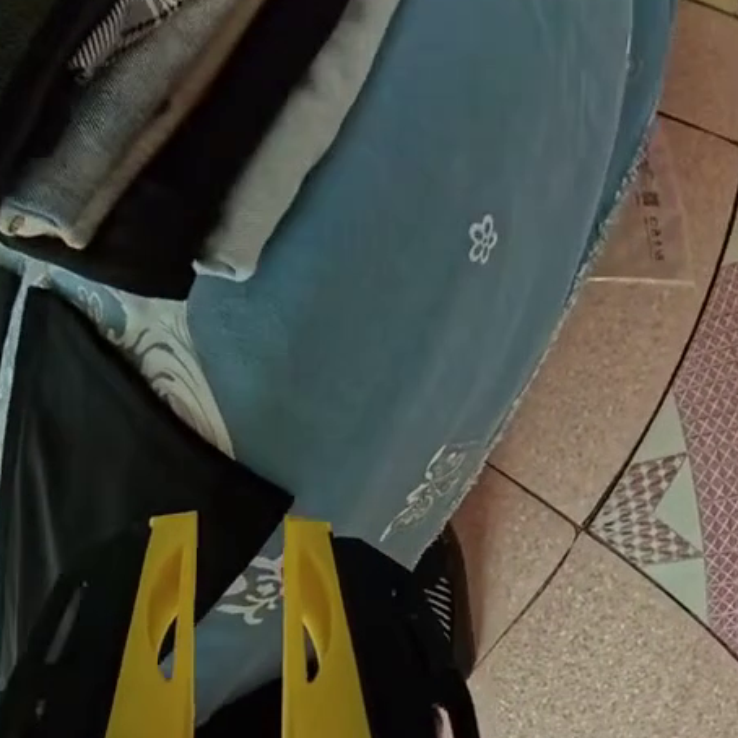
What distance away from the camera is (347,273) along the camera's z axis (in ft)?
0.704

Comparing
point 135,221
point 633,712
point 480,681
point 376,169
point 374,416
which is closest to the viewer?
point 135,221

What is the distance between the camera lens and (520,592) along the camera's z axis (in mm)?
672

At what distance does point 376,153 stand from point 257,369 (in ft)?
0.371

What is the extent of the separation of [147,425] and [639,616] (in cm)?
72.2

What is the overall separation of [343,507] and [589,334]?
0.590m

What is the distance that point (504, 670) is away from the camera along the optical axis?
647 mm

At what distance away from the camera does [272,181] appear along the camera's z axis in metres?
0.186

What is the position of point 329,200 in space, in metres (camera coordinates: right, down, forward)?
(-0.014, -0.075, 0.203)

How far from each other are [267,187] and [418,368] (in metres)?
0.124

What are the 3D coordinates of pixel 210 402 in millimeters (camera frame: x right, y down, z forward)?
(-75, 14, 210)

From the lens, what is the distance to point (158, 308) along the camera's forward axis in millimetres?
228

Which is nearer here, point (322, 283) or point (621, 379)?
point (322, 283)

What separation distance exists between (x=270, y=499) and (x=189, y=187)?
0.473ft

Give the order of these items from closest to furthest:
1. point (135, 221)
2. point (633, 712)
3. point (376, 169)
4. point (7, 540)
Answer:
point (135, 221), point (376, 169), point (7, 540), point (633, 712)

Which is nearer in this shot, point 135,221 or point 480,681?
point 135,221

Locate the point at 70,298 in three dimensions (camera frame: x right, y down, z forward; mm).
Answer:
(-215, -68, 302)

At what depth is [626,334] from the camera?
68.1cm

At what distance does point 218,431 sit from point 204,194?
4.24 inches

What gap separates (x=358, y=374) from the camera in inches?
9.21

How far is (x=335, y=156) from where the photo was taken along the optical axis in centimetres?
20.1

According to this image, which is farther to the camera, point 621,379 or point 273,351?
point 621,379

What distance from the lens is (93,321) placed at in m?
0.275
